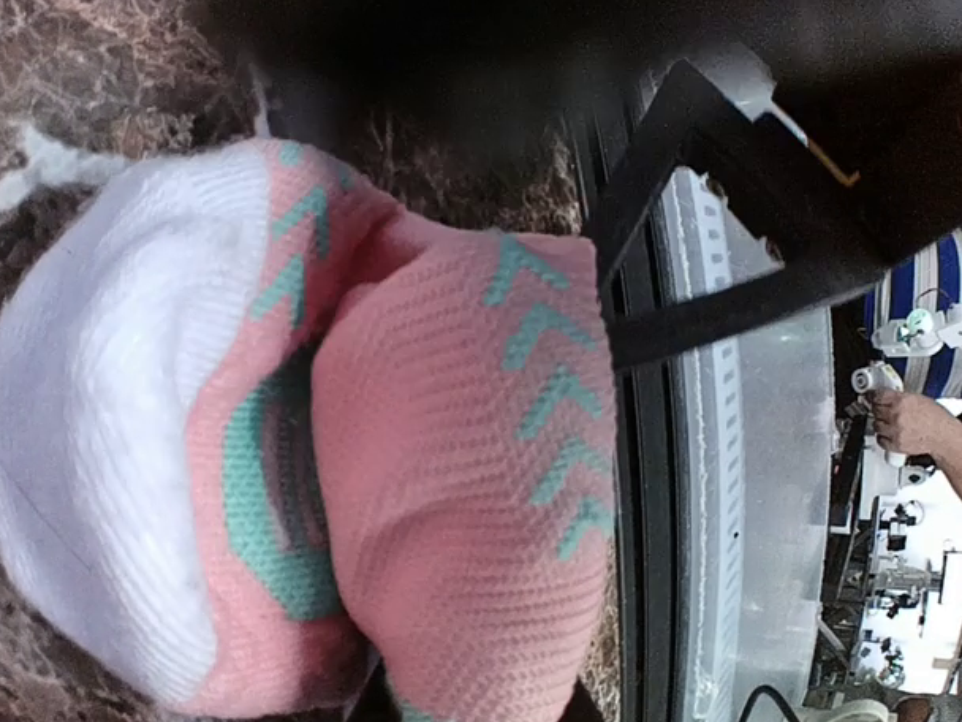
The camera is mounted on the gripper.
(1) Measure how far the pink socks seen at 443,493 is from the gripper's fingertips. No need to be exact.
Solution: 2 in
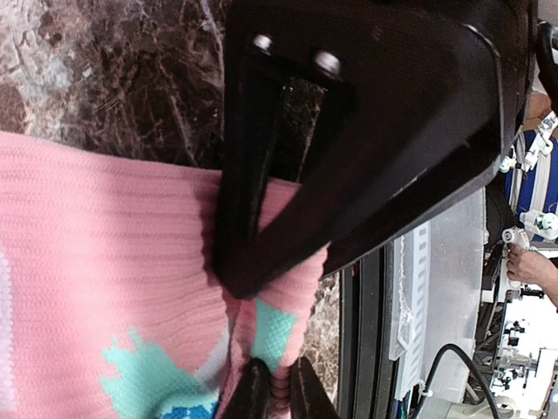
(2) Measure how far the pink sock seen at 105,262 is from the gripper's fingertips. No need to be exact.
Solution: 3 in
